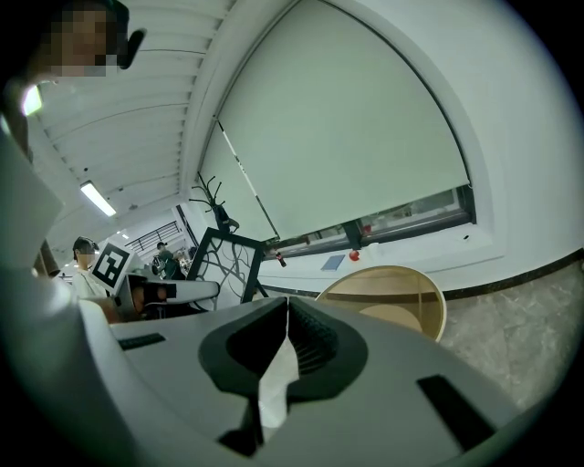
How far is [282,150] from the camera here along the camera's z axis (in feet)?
3.56

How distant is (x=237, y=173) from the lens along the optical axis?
161.3 cm

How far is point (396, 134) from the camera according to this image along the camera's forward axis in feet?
1.86

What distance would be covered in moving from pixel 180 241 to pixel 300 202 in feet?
25.12

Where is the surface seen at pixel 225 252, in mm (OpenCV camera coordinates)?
(-113, 34, 227)

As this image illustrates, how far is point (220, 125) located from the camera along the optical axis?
1423mm

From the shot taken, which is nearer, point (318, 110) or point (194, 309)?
point (194, 309)

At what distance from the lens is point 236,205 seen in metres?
1.95

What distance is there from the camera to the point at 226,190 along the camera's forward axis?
1.95 metres

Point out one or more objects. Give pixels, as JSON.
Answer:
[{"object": "table", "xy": [436, 306]}]

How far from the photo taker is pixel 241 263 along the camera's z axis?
0.745 ft

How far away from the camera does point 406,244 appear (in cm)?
79.1

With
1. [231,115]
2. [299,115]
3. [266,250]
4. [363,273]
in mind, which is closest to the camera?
[363,273]

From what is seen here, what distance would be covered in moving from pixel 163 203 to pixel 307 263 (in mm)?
3959

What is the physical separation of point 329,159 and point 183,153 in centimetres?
246.6

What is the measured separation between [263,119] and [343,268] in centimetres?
146.5

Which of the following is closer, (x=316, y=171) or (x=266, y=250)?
(x=316, y=171)

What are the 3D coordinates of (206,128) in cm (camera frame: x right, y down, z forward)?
(-122.0, -151.5, 153.2)
